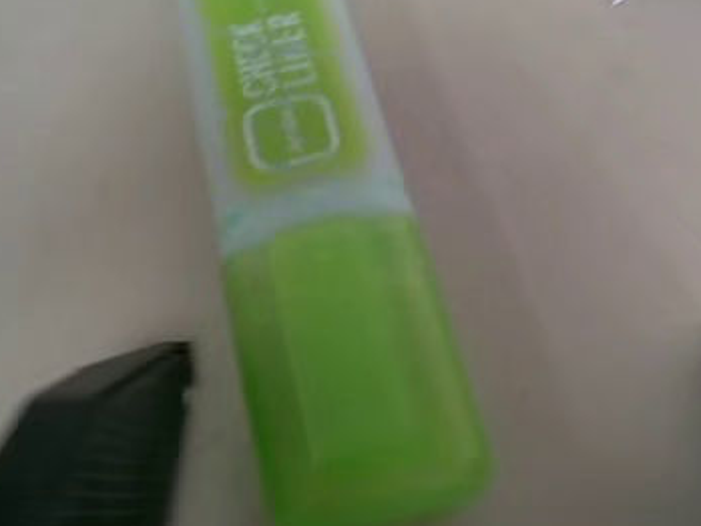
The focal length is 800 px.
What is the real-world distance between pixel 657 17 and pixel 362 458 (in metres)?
0.095

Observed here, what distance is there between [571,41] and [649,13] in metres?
0.016

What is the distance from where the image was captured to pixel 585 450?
0.093m

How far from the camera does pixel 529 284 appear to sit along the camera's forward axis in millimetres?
105

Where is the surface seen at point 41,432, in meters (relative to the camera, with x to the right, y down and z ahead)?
(-0.027, 0.015, 0.069)

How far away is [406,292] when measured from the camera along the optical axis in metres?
0.088

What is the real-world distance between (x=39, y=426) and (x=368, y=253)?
3.9 cm

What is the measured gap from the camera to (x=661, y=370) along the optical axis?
0.097 m

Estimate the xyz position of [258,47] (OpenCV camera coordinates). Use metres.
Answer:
(-0.012, -0.029, 0.107)

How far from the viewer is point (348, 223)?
0.092 meters

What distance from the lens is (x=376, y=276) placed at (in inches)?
3.49

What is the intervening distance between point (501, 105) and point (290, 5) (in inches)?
1.38

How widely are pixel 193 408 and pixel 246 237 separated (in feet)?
0.080

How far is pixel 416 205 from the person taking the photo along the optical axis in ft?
0.377

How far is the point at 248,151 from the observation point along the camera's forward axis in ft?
0.325

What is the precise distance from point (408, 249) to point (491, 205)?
0.085 feet

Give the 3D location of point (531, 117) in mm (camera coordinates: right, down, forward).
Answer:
(27, -22, 119)

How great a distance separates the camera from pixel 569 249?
0.350 feet
